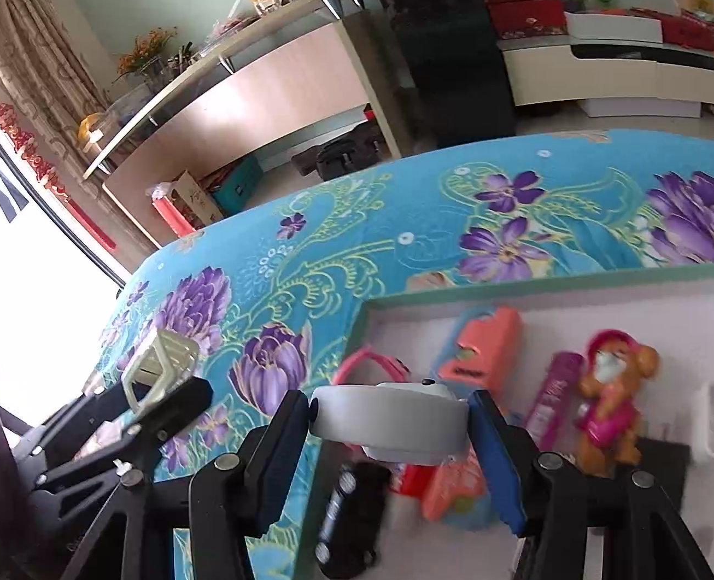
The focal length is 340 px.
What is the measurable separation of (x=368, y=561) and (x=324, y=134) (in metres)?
1.719

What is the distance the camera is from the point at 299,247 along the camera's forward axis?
361mm

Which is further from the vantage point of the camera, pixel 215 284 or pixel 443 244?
pixel 215 284

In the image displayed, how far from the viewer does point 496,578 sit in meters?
0.112

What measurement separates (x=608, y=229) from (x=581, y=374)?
0.135 metres

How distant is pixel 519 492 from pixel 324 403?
69 mm

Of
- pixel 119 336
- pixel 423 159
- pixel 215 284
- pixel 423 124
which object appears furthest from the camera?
pixel 423 124

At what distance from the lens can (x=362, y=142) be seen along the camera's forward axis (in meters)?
1.152

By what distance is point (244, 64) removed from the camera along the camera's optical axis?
127.9 centimetres

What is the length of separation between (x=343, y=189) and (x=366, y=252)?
0.399ft

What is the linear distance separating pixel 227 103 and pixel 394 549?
5.429ft

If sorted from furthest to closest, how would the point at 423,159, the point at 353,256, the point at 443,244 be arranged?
1. the point at 423,159
2. the point at 353,256
3. the point at 443,244

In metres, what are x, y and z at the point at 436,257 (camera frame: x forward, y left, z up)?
(0.273, -0.066, 0.028)

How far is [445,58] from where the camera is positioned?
0.913 metres

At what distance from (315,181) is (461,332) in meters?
1.353

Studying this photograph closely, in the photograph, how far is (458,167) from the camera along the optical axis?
1.085 ft

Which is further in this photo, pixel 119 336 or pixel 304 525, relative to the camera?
pixel 119 336

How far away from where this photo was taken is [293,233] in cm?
38.2

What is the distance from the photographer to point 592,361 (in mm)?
145

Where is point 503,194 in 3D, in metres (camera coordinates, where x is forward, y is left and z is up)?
(0.281, -0.134, 0.091)

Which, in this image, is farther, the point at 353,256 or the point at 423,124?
the point at 423,124

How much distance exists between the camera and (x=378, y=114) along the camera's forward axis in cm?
88.3

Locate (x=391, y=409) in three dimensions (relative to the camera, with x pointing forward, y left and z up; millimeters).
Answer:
(95, -10, -36)
